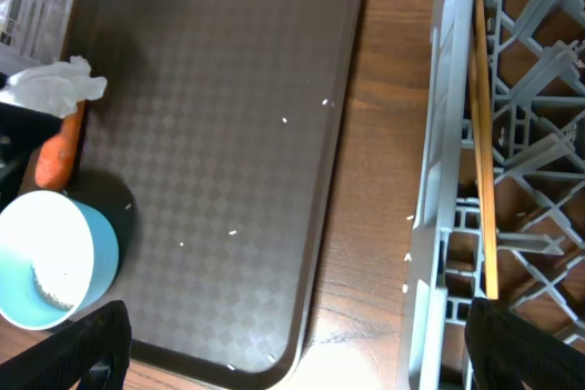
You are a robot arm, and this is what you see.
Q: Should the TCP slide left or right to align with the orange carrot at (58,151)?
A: left
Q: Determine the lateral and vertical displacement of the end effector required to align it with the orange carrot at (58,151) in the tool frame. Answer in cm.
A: left 23.9 and down 3.3
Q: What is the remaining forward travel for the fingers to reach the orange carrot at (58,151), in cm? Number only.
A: 26.4
